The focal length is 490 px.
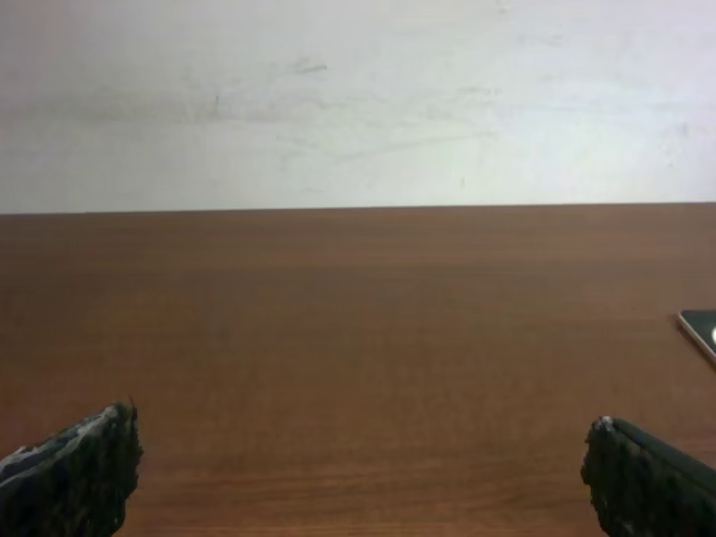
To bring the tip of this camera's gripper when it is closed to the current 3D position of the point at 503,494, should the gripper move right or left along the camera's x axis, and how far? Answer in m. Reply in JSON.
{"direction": "right", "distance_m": 0.081}

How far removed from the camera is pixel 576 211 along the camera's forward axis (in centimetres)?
60.4

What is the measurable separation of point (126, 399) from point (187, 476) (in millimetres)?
91

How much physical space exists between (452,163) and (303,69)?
0.684 ft

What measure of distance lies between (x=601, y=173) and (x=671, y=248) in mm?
133

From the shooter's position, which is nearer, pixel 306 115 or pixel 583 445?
pixel 583 445

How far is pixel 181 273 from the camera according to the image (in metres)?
0.499

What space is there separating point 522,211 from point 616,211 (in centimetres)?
11.8

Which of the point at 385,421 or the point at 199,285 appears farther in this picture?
the point at 199,285

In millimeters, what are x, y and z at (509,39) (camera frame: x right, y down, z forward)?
(168, -254, 529)

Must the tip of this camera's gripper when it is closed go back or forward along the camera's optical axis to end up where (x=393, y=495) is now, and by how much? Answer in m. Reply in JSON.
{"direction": "forward", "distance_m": 0.179}

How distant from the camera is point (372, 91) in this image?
559 millimetres

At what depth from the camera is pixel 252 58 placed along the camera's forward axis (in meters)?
0.544

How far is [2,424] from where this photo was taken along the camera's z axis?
1.087 ft

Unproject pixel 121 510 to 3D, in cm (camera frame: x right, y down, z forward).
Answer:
(-4.4, 4.5, 9.1)

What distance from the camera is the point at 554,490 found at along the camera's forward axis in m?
0.272

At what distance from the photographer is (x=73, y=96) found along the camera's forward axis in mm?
564

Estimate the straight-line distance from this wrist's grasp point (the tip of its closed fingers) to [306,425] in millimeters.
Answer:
239

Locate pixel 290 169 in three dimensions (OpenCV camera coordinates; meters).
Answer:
(-0.084, -0.123, 0.606)

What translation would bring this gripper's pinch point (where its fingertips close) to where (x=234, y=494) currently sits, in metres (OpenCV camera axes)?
(-0.072, 0.096, 0.183)

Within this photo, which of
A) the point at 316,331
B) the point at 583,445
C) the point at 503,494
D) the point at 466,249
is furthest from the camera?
the point at 466,249

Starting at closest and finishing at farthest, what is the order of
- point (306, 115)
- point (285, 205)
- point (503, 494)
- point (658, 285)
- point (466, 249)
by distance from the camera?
1. point (503, 494)
2. point (658, 285)
3. point (466, 249)
4. point (306, 115)
5. point (285, 205)

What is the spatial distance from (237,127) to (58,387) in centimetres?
34.6

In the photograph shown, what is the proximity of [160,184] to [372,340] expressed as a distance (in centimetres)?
38.0

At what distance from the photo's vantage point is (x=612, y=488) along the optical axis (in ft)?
0.296

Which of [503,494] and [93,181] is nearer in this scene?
[503,494]

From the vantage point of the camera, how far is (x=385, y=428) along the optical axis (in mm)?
316
